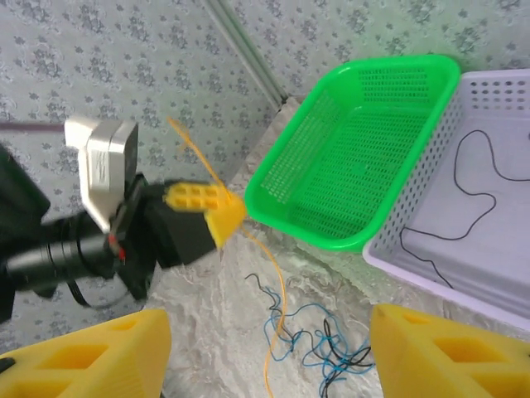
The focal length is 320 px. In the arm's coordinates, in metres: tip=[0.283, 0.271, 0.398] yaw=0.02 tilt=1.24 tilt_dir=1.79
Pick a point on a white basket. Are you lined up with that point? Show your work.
White basket: at (486, 264)
Where the gripper would land, going straight down: below the picture
Error right in the picture ≈ 0.103 m
Error up in the picture ≈ 0.175 m
Picture right, in the arm's axes = (cos(yaw), sin(yaw)) = (cos(0.02), sin(0.02)) = (1.000, 0.020)
Picture up, in the arm's axes = (-sin(yaw), cos(yaw)) = (-0.020, 1.000)
Move = error right × picture right + error up × picture up = 0.103 × (1.000, 0.020) + 0.175 × (-0.020, 1.000) = (0.099, 0.177) m
New position = tip + move = (0.283, 0.271) + (0.099, 0.177) = (0.382, 0.448) m
Length of the move = √(0.099² + 0.177²) = 0.203 m
Lined up (within 0.02 m)? 0.203 ≥ 0.02, so no
